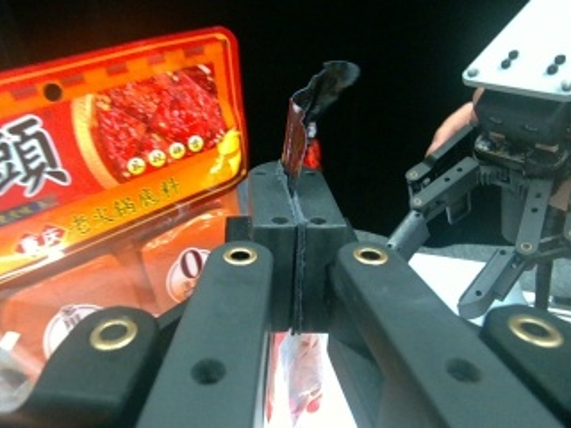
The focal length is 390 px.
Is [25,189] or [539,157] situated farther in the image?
[539,157]

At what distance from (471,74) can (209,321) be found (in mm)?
214

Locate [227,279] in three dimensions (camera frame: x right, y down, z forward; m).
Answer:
(-0.011, 0.012, 0.073)

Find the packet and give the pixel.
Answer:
[295, 141]

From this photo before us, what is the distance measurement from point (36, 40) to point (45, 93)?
48.15 inches

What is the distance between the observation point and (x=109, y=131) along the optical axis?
17.9 centimetres

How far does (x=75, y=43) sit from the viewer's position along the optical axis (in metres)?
1.04

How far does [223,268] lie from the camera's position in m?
0.08

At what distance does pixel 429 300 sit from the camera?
0.07 meters

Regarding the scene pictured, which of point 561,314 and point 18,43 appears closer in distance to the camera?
point 18,43

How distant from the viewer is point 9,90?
14.9cm

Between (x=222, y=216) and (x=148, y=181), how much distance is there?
48 millimetres

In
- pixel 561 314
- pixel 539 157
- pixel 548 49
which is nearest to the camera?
pixel 548 49

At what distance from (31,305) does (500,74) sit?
26.5 cm

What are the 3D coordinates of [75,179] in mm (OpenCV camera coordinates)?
(-99, -16, 176)

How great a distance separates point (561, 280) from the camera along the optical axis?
54.67 inches

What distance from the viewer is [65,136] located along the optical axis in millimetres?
167

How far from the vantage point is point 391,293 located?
0.228 feet
